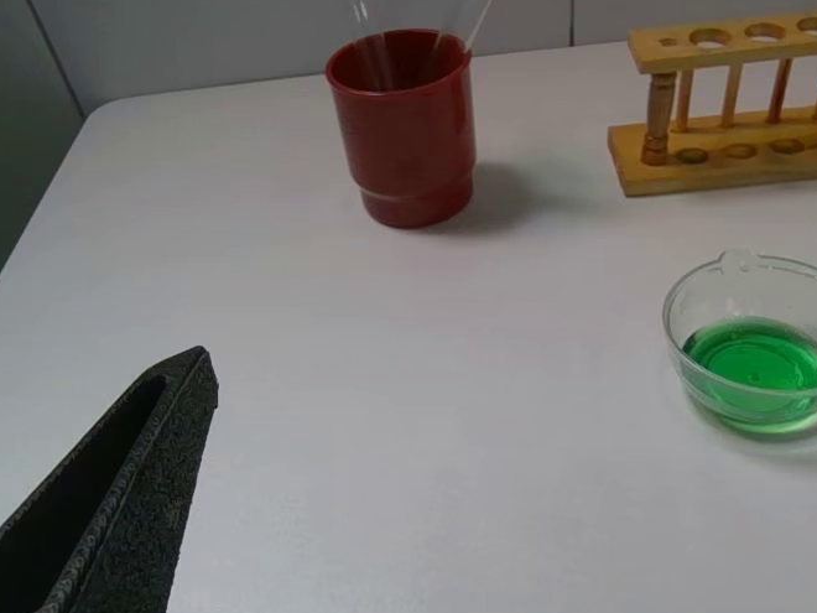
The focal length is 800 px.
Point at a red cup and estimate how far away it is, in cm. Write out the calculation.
Position in the image: (404, 123)
Endpoints: (389, 31), (437, 221)
Span in pixels = sqrt((437 - 389)**2 + (221 - 31)**2) = 196 px
True span ~ 11.5 cm
Depth = focal length * true span / span in pixels = 800 * 11.5 / 196 = 46.9 cm
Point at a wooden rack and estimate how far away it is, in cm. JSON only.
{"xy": [680, 151], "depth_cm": 49.3}
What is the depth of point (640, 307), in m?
0.420
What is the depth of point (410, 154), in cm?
44.5
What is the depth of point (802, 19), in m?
0.433
